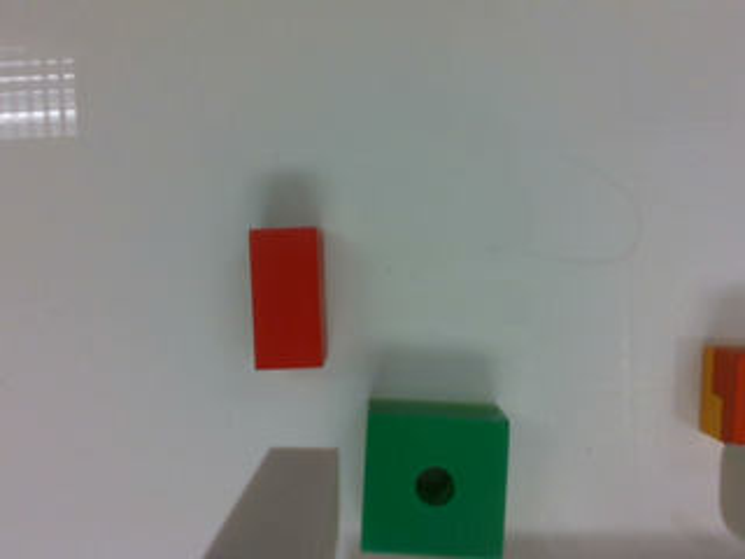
the red block located at x=287, y=296 grasp width (metres) ... 0.030
the red block located at x=287, y=296 size along longest axis (metres) ... 0.058
